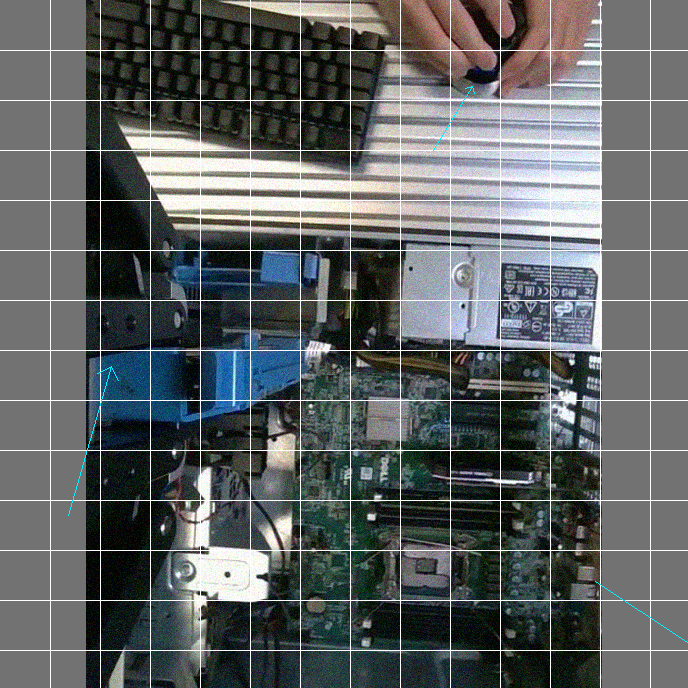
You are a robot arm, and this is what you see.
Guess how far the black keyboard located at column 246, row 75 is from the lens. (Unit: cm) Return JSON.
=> {"result_cm": 41.6}
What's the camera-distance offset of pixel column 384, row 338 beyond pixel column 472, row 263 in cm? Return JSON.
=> {"result_cm": 9.0}
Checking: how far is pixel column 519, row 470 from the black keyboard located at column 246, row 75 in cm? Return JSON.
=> {"result_cm": 45.6}
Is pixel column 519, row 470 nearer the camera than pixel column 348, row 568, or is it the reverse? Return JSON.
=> {"result": "pixel column 519, row 470"}
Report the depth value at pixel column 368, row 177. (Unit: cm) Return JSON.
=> {"result_cm": 45.0}
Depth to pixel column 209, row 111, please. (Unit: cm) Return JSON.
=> {"result_cm": 41.4}
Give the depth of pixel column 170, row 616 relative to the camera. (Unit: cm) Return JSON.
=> {"result_cm": 37.1}
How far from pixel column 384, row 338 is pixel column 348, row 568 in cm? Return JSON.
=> {"result_cm": 25.7}
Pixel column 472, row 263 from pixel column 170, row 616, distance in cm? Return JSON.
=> {"result_cm": 39.0}
